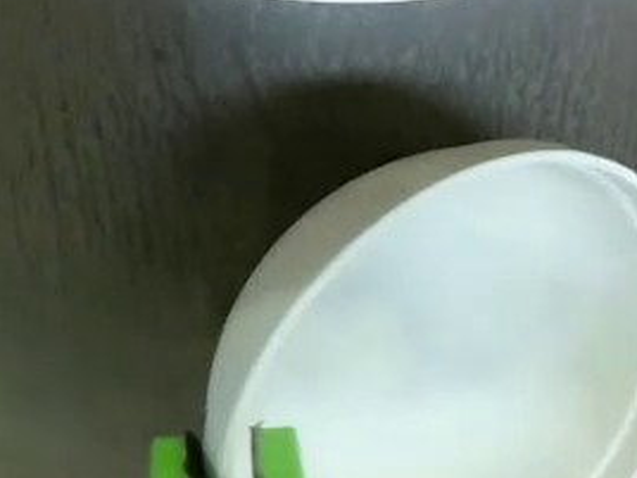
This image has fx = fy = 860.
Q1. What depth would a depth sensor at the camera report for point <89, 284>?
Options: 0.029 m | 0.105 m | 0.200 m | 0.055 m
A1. 0.200 m

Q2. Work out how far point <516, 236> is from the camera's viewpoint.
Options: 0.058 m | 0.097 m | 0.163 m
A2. 0.163 m

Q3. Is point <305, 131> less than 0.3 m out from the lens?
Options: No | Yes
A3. Yes

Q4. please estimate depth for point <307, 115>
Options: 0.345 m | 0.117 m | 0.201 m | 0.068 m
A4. 0.201 m

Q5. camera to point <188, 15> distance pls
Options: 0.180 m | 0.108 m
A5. 0.180 m

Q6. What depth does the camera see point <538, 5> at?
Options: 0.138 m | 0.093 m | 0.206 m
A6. 0.206 m

